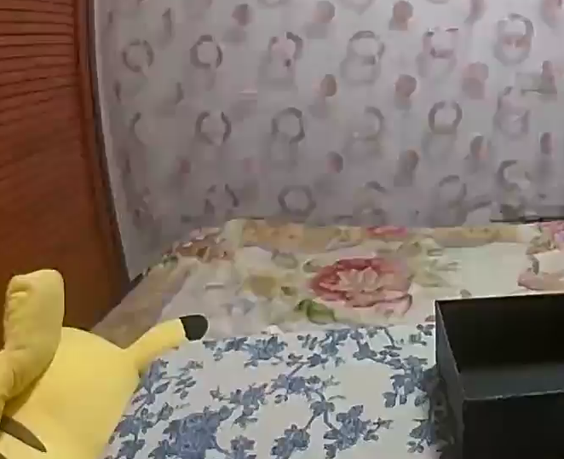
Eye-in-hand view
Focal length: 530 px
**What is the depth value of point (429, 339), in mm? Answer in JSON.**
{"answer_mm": 434}

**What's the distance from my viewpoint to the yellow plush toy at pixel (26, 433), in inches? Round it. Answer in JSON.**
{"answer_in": 21}

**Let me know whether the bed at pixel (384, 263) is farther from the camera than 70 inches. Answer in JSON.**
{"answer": false}

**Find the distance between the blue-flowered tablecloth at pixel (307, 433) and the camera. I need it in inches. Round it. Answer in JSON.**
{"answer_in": 13}

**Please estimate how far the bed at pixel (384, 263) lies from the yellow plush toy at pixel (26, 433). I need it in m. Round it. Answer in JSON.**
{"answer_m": 1.00}

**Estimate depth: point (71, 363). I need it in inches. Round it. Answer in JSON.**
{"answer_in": 25}

